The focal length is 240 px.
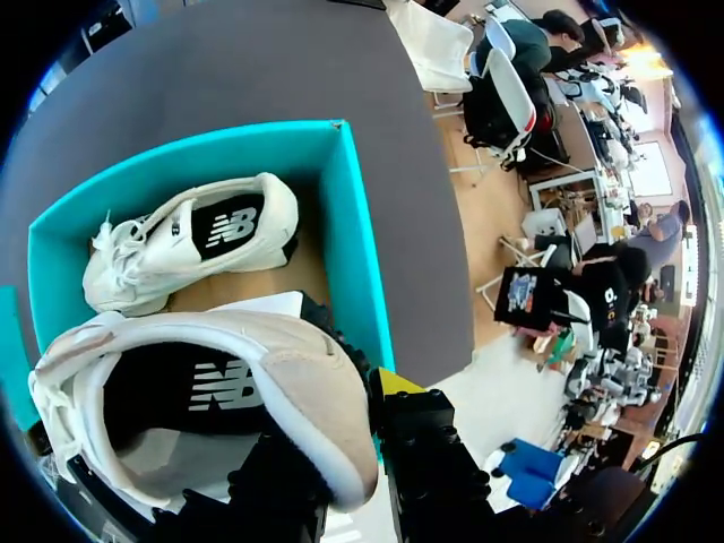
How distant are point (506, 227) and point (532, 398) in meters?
1.79

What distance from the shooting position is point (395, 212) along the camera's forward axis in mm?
331

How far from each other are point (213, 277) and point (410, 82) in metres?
0.47

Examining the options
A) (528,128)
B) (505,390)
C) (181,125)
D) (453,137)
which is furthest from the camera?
(505,390)

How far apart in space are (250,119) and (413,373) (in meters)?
0.45

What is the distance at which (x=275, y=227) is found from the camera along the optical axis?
0.563 ft

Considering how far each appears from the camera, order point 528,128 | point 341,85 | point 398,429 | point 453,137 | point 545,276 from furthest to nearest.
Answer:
point 453,137 → point 545,276 → point 528,128 → point 341,85 → point 398,429

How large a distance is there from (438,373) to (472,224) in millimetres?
1247

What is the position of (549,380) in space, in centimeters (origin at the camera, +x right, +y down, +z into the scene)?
(215.1, 117.6, 189.3)

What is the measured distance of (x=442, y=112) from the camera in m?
1.28

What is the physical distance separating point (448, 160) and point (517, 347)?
151.3cm

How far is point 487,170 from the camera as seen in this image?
125.0 centimetres

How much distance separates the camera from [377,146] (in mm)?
320

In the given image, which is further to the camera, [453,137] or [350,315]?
[453,137]

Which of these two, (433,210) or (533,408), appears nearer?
(433,210)

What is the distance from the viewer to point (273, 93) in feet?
0.86

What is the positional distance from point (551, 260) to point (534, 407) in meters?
1.92

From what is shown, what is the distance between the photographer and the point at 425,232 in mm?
350

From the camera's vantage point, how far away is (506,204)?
4.904ft

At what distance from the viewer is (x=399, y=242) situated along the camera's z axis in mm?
334

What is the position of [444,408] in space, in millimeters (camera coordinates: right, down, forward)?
(32, 50, 77)

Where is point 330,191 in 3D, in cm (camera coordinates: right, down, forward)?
(-2.7, -8.0, 21.3)

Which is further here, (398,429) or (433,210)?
(433,210)
